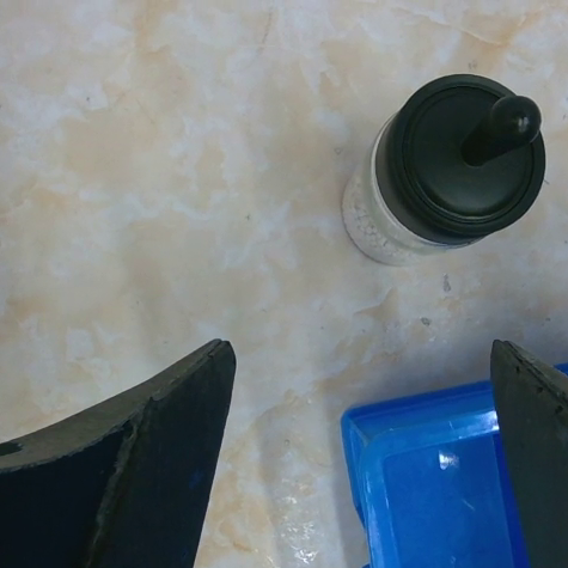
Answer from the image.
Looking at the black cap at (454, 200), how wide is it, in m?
0.061 meters.
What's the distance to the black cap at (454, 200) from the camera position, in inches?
7.4 inches.
